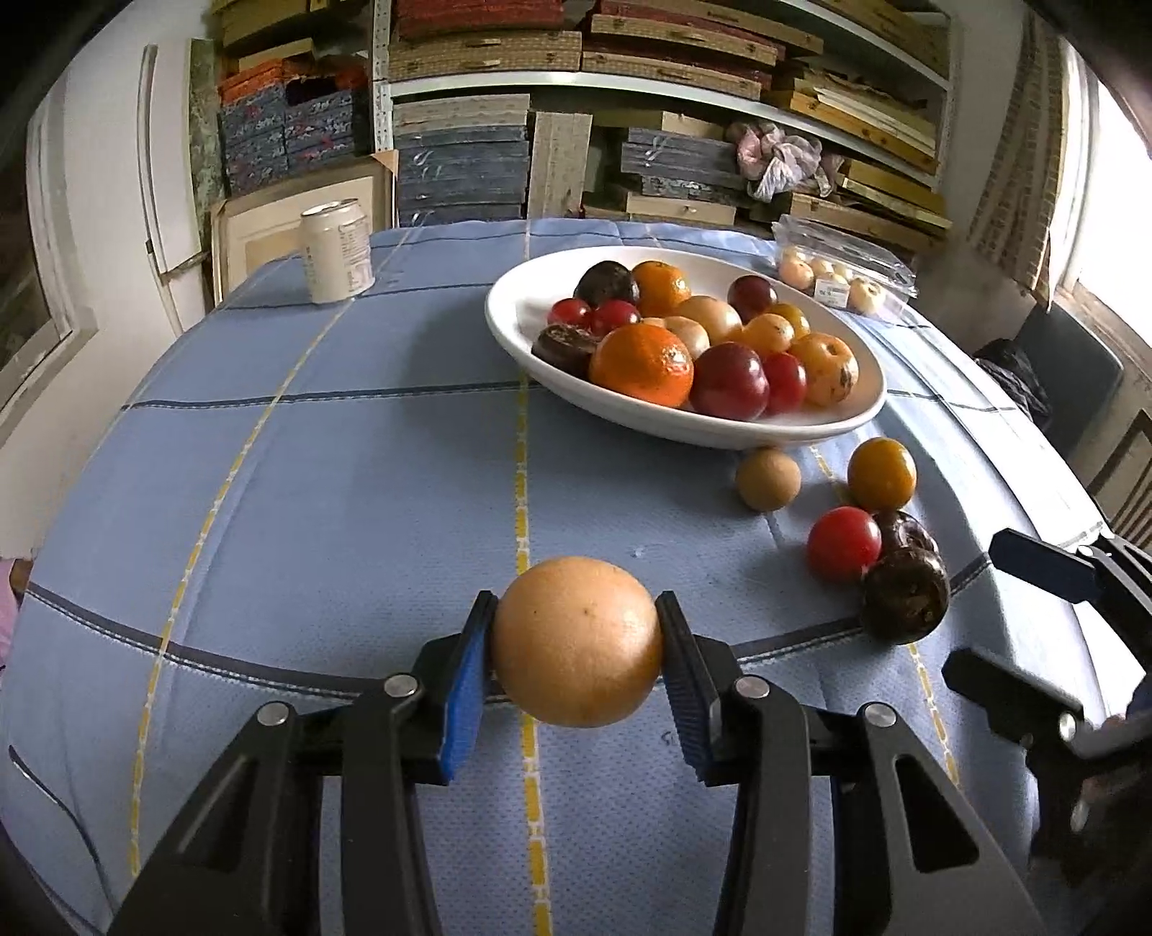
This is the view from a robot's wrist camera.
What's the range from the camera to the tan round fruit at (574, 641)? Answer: 93 mm
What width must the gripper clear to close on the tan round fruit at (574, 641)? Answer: 41 mm
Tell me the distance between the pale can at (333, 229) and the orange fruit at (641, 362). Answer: 293 mm
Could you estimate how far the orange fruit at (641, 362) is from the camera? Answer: 174 mm
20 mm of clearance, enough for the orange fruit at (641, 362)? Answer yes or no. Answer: No
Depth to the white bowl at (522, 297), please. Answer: 269 mm
